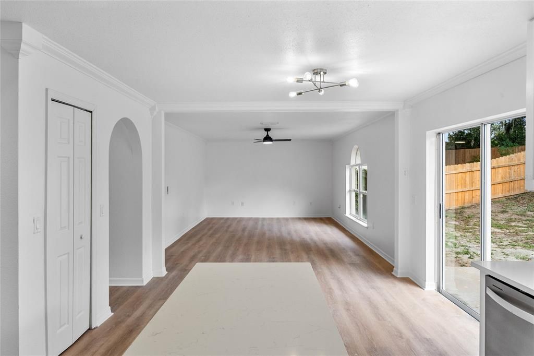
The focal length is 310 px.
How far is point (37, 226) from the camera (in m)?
2.19
